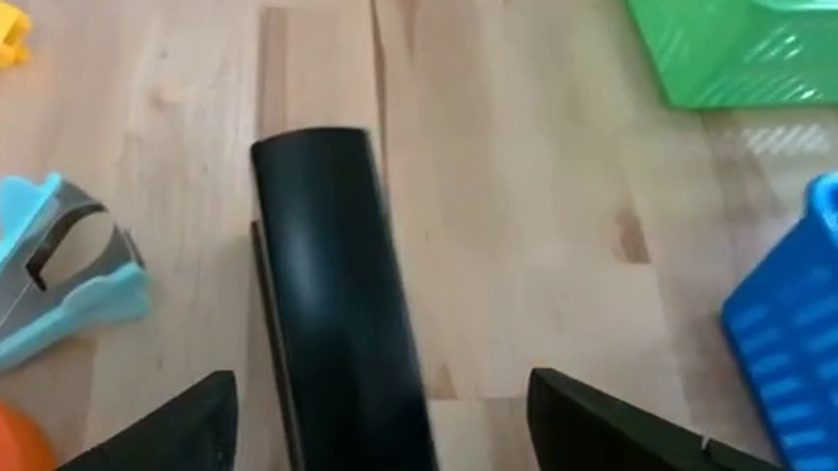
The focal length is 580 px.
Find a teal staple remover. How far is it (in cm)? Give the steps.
Pixel: (13, 316)
Edges: (0, 183), (60, 339)
Apparent size = sqrt((60 - 0)^2 + (339 - 183)^2) = 167 px
Real size: about 4.4 cm
Distance = focal length * real size / apparent size = 580 * 4.4 / 167 = 15.3 cm
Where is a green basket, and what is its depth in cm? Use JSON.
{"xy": [753, 46], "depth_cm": 18.1}
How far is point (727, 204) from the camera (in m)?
0.200
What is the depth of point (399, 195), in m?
0.193
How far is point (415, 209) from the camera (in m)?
0.192
